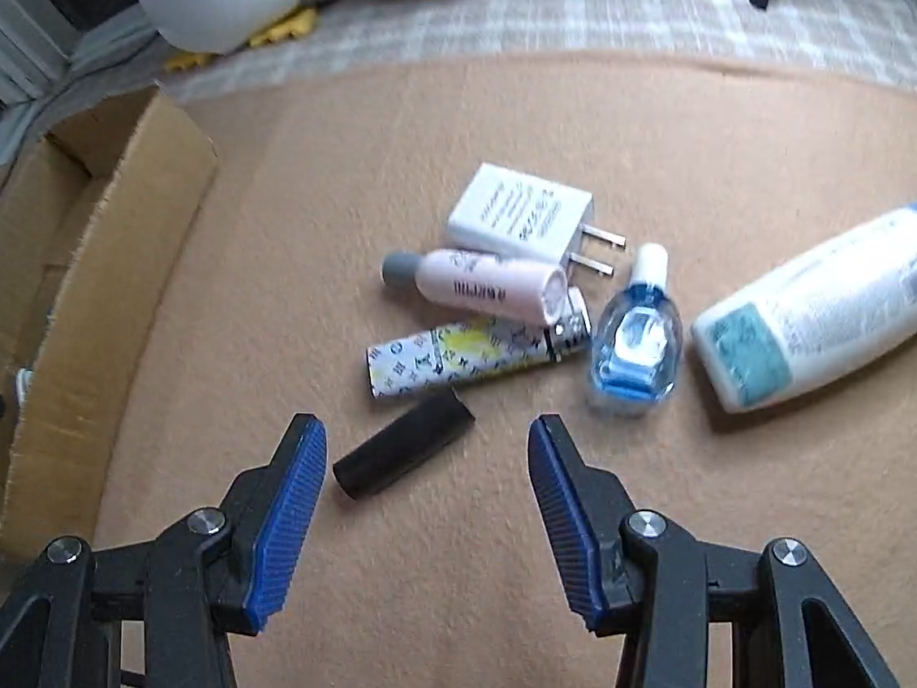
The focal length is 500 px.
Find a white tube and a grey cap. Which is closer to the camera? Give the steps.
White tube: pixel (510, 288), depth ≈ 15.9 cm
Grey cap: pixel (398, 266), depth ≈ 19.2 cm
Comparison: 15.9 < 19.2
Closer: white tube
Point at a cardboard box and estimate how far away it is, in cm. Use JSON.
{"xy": [23, 475], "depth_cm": 15.6}
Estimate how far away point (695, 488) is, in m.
0.141
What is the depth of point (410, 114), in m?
0.249
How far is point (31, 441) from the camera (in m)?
0.162
